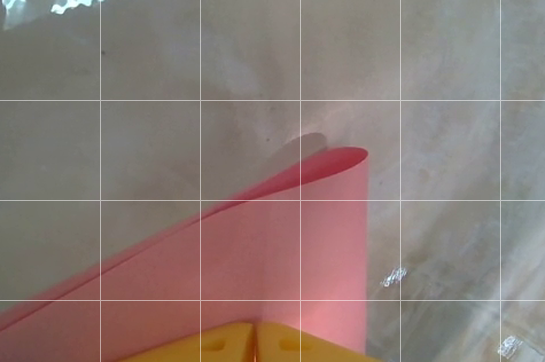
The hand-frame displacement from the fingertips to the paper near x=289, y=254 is 0.8 centimetres right, 1.9 centimetres up and 0.5 centimetres forward.
